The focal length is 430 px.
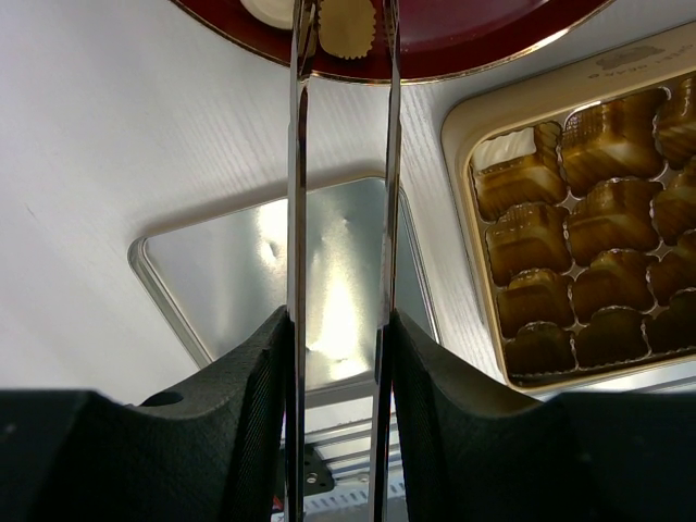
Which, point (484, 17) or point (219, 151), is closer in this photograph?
point (484, 17)

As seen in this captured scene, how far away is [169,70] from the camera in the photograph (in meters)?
0.224

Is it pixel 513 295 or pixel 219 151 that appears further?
pixel 513 295

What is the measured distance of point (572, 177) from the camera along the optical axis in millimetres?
212

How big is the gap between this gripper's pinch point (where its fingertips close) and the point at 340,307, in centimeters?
16.2

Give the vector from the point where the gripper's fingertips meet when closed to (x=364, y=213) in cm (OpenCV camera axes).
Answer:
(1.3, -4.9, 11.9)

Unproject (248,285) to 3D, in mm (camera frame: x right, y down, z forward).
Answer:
(-71, 16, 300)

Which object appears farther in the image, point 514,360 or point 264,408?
point 514,360

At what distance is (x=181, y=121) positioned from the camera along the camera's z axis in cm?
23.8

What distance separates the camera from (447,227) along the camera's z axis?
10.84 inches

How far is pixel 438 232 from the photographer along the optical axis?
27.7 centimetres

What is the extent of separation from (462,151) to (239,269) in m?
0.170

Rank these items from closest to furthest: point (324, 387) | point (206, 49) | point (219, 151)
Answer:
point (206, 49)
point (219, 151)
point (324, 387)

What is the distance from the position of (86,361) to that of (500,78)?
1.194 ft

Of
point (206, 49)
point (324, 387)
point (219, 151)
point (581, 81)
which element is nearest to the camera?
point (581, 81)

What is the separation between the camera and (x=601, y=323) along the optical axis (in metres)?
0.271

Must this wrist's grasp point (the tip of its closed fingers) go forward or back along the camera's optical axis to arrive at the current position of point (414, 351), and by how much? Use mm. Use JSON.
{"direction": "back", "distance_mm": 49}

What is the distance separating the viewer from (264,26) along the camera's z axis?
0.662ft

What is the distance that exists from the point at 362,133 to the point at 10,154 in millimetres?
208

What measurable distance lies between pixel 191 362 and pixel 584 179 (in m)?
0.304

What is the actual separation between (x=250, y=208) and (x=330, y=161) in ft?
0.188

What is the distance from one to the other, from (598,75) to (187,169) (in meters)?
0.221

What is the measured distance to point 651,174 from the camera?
0.196m

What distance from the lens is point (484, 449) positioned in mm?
50

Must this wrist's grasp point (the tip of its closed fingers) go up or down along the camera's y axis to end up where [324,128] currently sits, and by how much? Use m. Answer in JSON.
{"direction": "up", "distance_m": 0.094}

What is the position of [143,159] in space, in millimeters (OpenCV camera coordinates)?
(-122, -61, 250)

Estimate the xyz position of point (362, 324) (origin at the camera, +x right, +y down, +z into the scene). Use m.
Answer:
(0.010, 0.046, 0.319)
